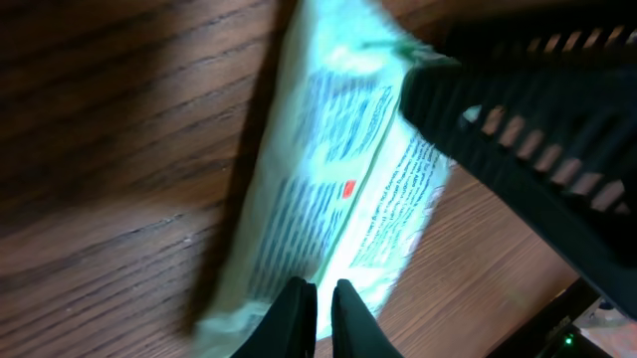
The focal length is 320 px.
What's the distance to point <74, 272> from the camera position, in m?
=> about 0.086 meters
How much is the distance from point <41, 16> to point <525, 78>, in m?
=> about 0.098 meters
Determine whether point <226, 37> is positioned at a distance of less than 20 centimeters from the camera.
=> yes
